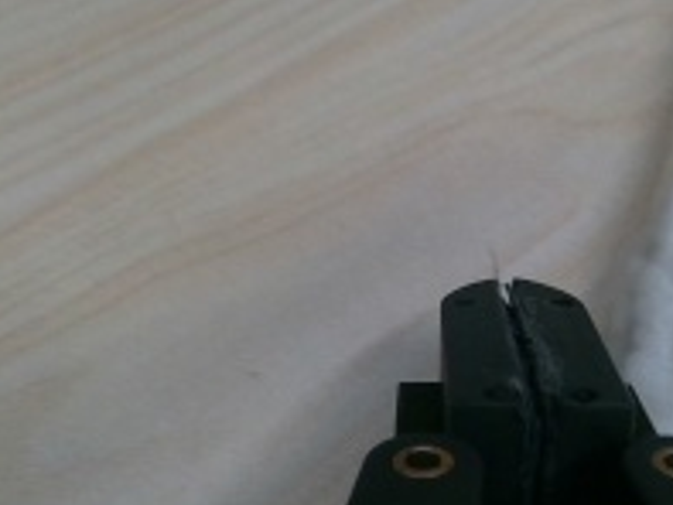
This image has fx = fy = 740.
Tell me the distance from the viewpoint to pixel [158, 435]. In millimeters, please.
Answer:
116 mm
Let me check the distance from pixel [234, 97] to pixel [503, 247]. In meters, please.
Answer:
0.060 m
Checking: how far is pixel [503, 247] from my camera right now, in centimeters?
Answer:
12.5 cm
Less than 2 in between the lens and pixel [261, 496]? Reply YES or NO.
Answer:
NO
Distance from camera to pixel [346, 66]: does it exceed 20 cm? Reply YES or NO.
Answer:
NO
